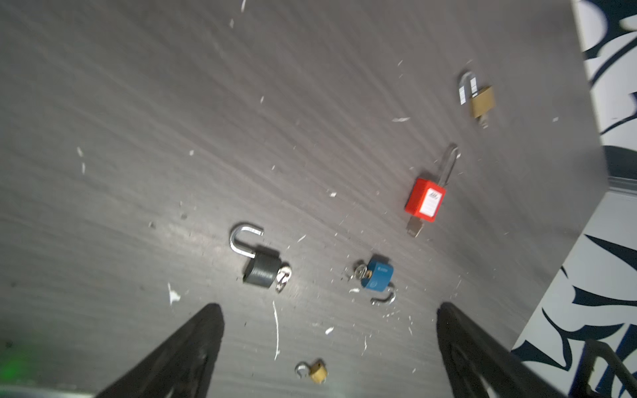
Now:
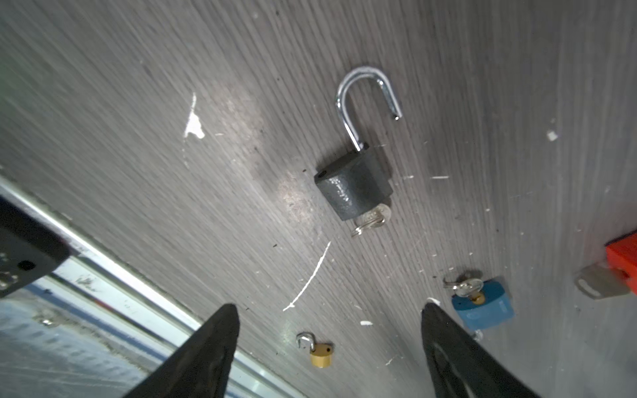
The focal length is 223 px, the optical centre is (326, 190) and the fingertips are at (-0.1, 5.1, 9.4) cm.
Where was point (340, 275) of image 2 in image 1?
[292, 314]
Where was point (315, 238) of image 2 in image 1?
[264, 305]
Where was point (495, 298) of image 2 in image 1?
[374, 268]
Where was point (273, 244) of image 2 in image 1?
[244, 324]
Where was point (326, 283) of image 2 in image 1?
[288, 324]
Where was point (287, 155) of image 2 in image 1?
[225, 278]
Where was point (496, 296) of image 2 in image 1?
[374, 266]
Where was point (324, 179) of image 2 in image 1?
[247, 276]
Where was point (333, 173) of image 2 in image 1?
[250, 270]
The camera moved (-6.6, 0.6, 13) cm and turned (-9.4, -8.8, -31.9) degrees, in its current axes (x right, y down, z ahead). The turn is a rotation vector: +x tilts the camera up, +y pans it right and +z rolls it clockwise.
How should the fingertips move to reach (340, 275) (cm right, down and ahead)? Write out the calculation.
Same point in image 1: (292, 314)
Lens distortion: small, but non-square pixels can throw off triangulation
Depth ≈ 16.4 cm
Right of the camera ≈ 1.0 cm
Down from the camera ≈ 5.9 cm
Offset = (right, down, depth) - fingertips = (1.0, 5.9, 16.4) - (-0.1, 5.1, 9.4) = (1.1, 0.8, 7.0) cm
Between the fingers? no
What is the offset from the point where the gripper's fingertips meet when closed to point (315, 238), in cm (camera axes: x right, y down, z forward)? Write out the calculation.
Same point in image 1: (264, 305)
Lens distortion: small, but non-square pixels can throw off triangulation
Depth ≈ 14.4 cm
Right of the camera ≈ -0.8 cm
Down from the camera ≈ 2.9 cm
Offset = (right, down, depth) - fingertips = (-0.8, 2.9, 14.4) - (-0.1, 5.1, 9.4) = (-0.7, -2.2, 5.0) cm
Between the fingers? no
